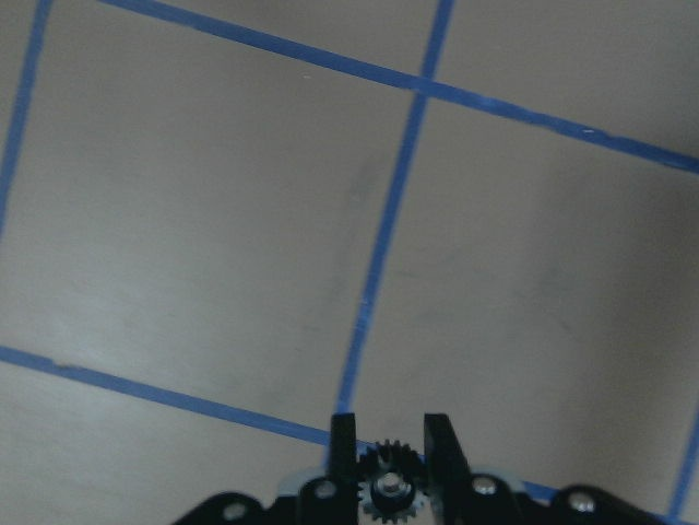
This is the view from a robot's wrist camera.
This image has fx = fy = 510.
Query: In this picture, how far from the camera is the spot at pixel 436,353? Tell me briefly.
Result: Roughly 339 millimeters from the viewpoint.
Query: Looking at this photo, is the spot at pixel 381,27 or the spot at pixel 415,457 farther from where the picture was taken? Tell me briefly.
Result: The spot at pixel 381,27, by depth.
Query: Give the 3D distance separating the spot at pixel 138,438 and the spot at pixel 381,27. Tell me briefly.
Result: About 312 millimeters, straight-line.
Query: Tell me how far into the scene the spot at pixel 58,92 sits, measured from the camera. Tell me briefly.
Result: Approximately 321 millimeters.
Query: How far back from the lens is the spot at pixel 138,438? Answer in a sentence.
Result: I'd estimate 339 millimeters.
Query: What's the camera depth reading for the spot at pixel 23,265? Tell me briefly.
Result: Roughly 329 millimeters.
